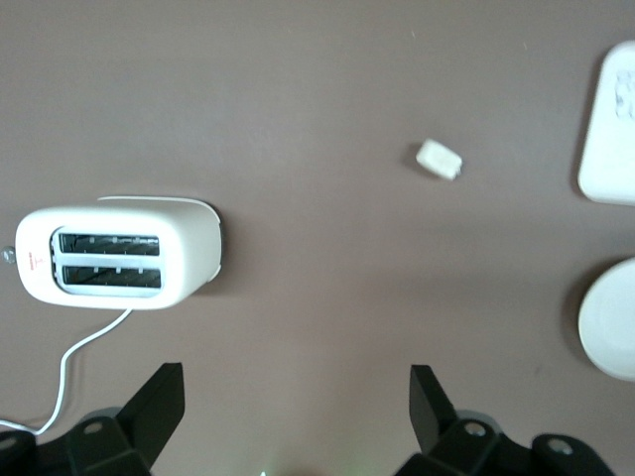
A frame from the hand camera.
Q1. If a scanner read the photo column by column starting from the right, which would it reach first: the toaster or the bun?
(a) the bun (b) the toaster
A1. a

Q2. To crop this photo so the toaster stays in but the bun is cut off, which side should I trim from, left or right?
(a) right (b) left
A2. a

